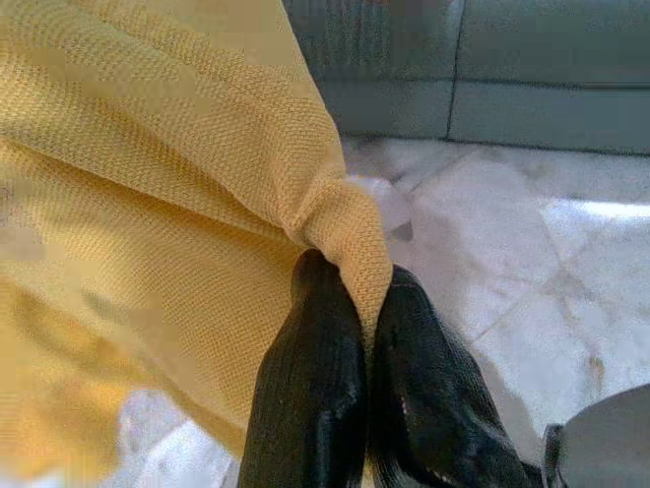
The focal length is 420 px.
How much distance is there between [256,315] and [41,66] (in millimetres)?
66

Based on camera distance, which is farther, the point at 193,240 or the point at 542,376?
the point at 542,376

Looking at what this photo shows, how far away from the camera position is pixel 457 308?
80.1 cm

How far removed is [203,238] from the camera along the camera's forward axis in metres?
0.098

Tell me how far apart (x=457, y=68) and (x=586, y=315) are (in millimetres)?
535

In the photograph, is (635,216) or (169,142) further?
(635,216)

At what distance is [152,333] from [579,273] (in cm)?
88.5

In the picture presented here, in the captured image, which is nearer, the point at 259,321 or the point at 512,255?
the point at 259,321

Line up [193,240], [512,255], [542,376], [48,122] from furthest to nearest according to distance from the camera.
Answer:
[512,255] > [542,376] > [193,240] > [48,122]

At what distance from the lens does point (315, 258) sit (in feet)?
0.254

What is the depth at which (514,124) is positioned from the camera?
3.006 ft

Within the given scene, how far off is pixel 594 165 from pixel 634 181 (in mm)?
86

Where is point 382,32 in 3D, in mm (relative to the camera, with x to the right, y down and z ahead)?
(102, -389, 747)

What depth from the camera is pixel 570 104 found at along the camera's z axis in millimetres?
838

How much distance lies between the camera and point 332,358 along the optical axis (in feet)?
0.195

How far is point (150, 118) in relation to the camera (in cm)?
7.6

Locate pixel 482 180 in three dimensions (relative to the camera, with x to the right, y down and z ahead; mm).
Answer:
(369, -149, 963)

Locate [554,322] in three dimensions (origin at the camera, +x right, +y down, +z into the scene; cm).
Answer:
(42.5, 14.8, 75.8)

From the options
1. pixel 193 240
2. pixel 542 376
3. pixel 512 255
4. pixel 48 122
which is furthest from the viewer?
pixel 512 255

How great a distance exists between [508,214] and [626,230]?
9.11 inches

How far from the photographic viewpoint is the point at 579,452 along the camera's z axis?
306 mm

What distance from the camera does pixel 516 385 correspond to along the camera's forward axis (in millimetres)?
701
